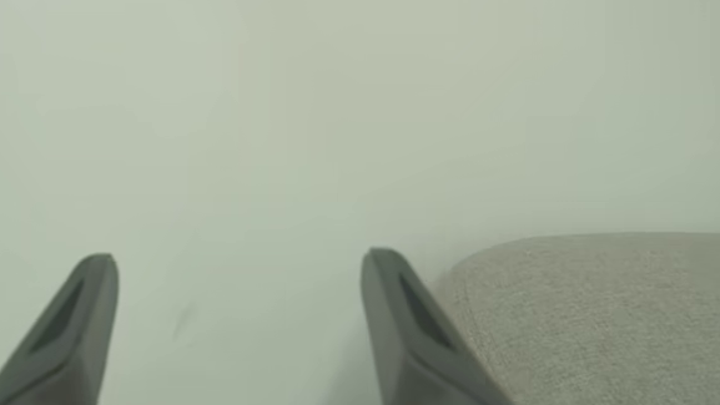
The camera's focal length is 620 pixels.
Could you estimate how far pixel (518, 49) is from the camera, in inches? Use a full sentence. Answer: The photo places pixel (518, 49) at a depth of 17.1 inches.
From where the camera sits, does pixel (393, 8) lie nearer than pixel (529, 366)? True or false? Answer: false
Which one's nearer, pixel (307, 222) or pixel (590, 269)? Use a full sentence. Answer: Checking pixel (307, 222) against pixel (590, 269), the one with less depth is pixel (590, 269).
